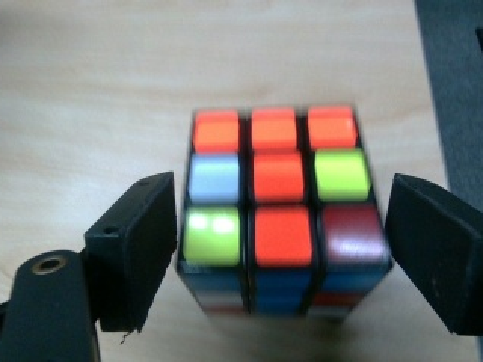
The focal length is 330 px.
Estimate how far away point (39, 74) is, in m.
0.223
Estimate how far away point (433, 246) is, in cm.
7.7
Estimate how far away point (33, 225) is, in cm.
15.9
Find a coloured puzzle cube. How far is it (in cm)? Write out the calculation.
Pixel: (283, 249)
Edge pixels: (184, 211), (378, 211)
Apparent size = 378 − 184 = 194 px
Physical size ≈ 5.2 cm
Depth = focal length × physical size ÷ apparent size = 330 × 5.2 ÷ 194 = 8.8 cm
